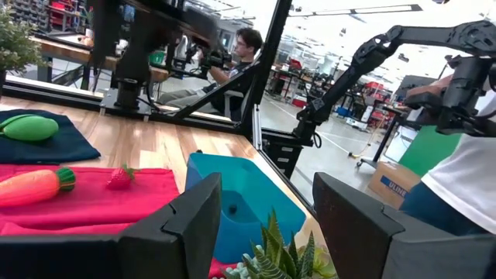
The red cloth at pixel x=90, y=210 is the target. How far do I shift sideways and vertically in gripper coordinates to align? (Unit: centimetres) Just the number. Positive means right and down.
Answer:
-21.7, 13.8
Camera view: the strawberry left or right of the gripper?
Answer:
left
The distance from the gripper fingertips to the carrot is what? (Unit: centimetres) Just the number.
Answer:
33.6
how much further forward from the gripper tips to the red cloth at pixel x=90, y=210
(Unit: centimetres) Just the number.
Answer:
17.5
